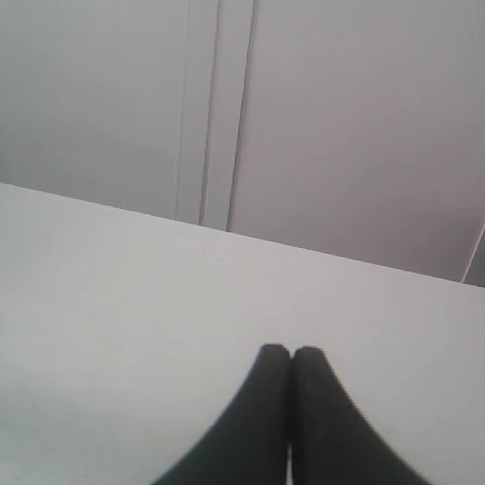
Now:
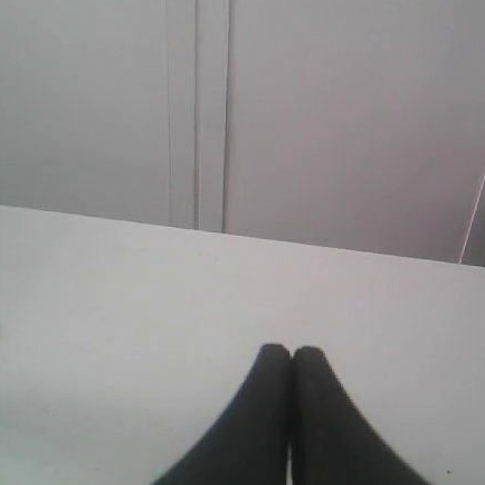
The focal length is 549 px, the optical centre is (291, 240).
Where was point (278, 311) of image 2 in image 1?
[279, 319]
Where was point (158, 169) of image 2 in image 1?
[167, 158]
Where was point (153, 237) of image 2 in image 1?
[158, 231]
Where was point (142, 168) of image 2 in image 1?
[151, 155]
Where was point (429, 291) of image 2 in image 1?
[433, 309]
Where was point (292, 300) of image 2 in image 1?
[294, 309]
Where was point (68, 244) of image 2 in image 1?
[71, 232]
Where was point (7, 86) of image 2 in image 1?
[20, 62]
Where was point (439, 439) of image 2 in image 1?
[434, 469]
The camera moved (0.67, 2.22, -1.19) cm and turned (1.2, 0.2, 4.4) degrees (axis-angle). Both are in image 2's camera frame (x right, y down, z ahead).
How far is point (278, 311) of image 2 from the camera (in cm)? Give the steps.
Match in image 1: (279, 319)
Lens distortion: small
Without the rotation = (279, 319) rotated by (-1.2, -0.2, -4.4) degrees = (284, 332)
Parallax in y = 332 − 311 = 21 px
Pixels from centre = 332 − 240 = 92 px
Depth = (focal length × move down − pixels from centre × move ahead) / parallax = (549 × 2.22 − 92 × (-1.19)) / 21 = (1218.78 − (-109.48)) / 21 = 1328.26 / 21 = 63.3 cm
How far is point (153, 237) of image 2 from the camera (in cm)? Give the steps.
Match in image 1: (158, 231)
Lens distortion: small
Without the rotation = (158, 231) rotated by (-1.2, -0.2, -4.4) degrees = (156, 253)
Parallax in y = 253 − 237 = 16 px
Pixels from centre = 253 − 240 = 13 px
Depth = (focal length × move down − pixels from centre × move ahead) / parallax = (549 × 2.22 − 13 × (-1.19)) / 16 = (1218.78 − (-15.47)) / 16 = 1234.25 / 16 = 77.1 cm
